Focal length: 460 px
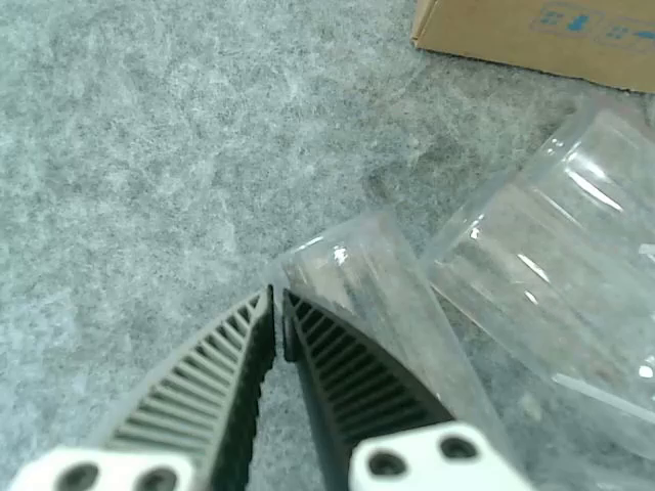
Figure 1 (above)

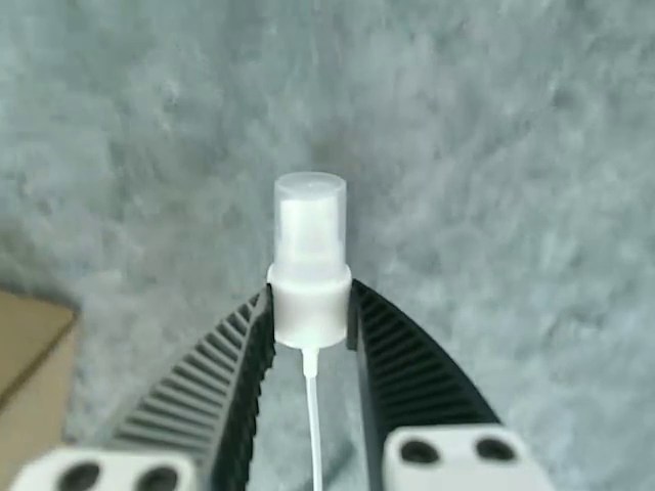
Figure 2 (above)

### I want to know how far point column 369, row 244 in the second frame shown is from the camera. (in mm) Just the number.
120

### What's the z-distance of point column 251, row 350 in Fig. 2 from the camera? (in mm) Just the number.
102

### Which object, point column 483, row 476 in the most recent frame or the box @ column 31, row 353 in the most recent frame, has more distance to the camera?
box @ column 31, row 353 in the most recent frame

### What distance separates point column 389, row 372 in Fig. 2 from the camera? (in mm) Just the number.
94

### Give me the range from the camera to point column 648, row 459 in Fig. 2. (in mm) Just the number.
154

